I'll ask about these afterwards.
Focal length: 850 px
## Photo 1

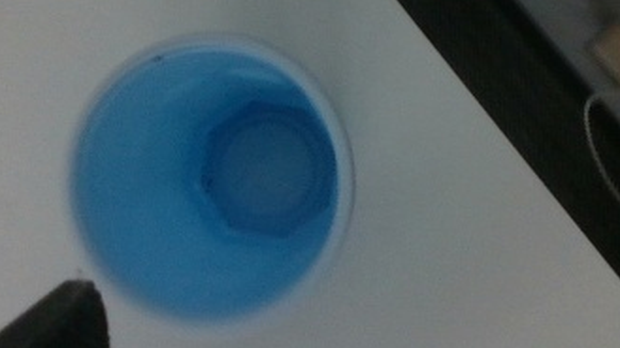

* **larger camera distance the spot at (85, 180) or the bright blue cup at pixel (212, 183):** The bright blue cup at pixel (212, 183).
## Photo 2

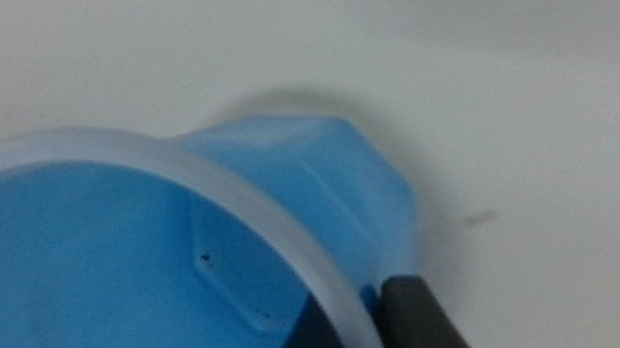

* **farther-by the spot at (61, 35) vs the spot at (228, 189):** 61mm.
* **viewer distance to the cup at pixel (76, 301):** 161mm.
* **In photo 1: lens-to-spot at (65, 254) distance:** 279mm.
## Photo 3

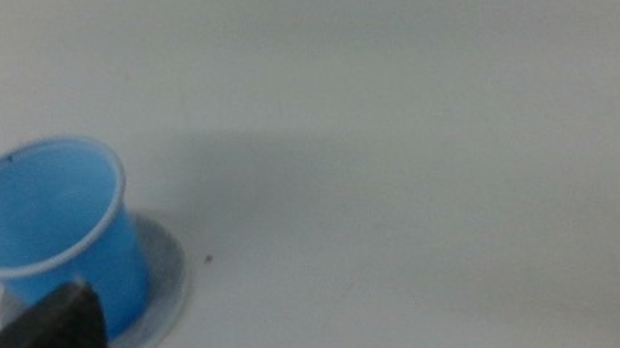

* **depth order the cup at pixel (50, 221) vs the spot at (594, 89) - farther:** The spot at (594, 89).
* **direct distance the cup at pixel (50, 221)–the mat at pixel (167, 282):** 61mm.
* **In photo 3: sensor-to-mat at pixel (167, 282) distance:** 400mm.
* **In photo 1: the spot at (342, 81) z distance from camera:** 267mm.
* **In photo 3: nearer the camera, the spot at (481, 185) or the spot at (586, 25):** The spot at (481, 185).
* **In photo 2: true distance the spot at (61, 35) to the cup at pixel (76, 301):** 107mm.
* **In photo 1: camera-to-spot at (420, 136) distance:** 265mm.
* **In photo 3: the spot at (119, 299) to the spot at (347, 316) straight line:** 98mm.
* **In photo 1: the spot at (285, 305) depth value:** 206mm.
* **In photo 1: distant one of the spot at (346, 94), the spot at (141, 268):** The spot at (346, 94).
